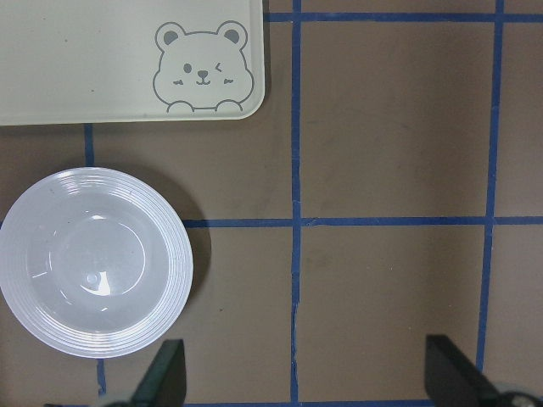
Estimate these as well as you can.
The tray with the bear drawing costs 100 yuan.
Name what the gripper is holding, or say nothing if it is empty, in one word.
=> Nothing
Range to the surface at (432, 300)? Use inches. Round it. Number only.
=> 20
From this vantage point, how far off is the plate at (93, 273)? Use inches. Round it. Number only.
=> 19
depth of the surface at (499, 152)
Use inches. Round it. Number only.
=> 19
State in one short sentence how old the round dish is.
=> The photo can't show how old the round dish is.
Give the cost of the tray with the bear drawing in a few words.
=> 100 yuan
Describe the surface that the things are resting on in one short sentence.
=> It is a brown surface marked with a grid of blue lines.
